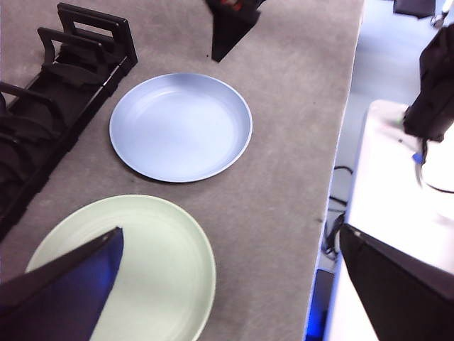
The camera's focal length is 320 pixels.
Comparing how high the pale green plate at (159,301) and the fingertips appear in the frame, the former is lower.
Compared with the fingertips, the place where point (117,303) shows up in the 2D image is lower.
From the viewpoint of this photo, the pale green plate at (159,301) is 5.7 cm away.
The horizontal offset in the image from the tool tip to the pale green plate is 1.3 cm left.
